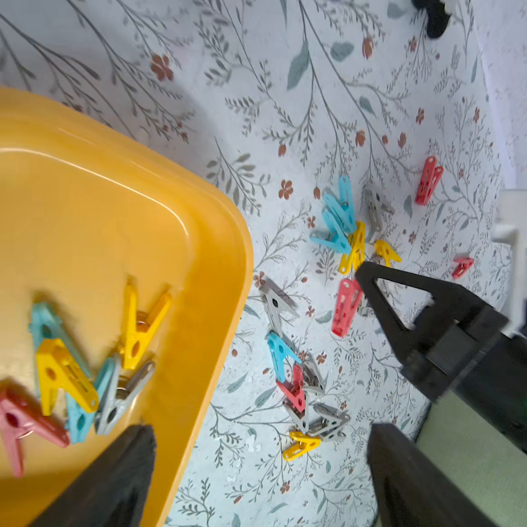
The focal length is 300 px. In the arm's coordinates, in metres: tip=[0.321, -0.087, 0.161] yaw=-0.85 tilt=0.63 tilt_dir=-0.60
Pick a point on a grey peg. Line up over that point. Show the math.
Grey peg: pixel (119, 396)
Spot straight below the gripper: (143, 285)
Error right in the image: about -0.028 m
Error up in the image: about -0.070 m
Image right, in the arm's axes = (cos(yaw), sin(yaw)) = (cos(-0.85), sin(-0.85)) = (0.660, -0.751)
Image up, in the arm's axes = (-sin(yaw), cos(yaw)) = (0.751, 0.660)
Move = error right * image right + error up * image up = -0.028 * (0.660, -0.751) + (-0.070) * (0.751, 0.660) = (-0.071, -0.025) m
New position = tip + move = (0.321, -0.087) + (-0.071, -0.025) = (0.250, -0.112) m
Distance to move = sqrt((-0.071)^2 + (-0.025)^2) = 0.075 m
Lined up before the move (within 0.02 m)? 0.075 >= 0.02, so no
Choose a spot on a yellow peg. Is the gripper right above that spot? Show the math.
Yellow peg: pixel (59, 369)
Spot straight below the gripper: (143, 285)
Error right in the image: about -0.056 m
Error up in the image: about -0.026 m
Image right, in the arm's axes = (cos(yaw), sin(yaw)) = (cos(-0.85), sin(-0.85)) = (0.660, -0.751)
Image up, in the arm's axes = (-sin(yaw), cos(yaw)) = (0.751, 0.660)
Move = error right * image right + error up * image up = -0.056 * (0.660, -0.751) + (-0.026) * (0.751, 0.660) = (-0.056, 0.025) m
New position = tip + move = (0.321, -0.087) + (-0.056, 0.025) = (0.265, -0.062) m
Distance to move = sqrt((-0.056)^2 + 0.025^2) = 0.061 m
Lined up (within 0.02 m)? 0.061 >= 0.02, so no
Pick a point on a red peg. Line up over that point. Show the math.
Red peg: pixel (432, 172)
Spot straight below the gripper: (143, 285)
Error right in the image: about 0.366 m
Error up in the image: about 0.063 m
Image right, in the arm's axes = (cos(yaw), sin(yaw)) = (cos(-0.85), sin(-0.85)) = (0.660, -0.751)
Image up, in the arm's axes = (-sin(yaw), cos(yaw)) = (0.751, 0.660)
Move = error right * image right + error up * image up = 0.366 * (0.660, -0.751) + 0.063 * (0.751, 0.660) = (0.289, -0.233) m
New position = tip + move = (0.321, -0.087) + (0.289, -0.233) = (0.610, -0.320) m
Distance to move = sqrt(0.289^2 + (-0.233)^2) = 0.371 m
Lined up before the move (within 0.02 m)? 0.371 >= 0.02, so no
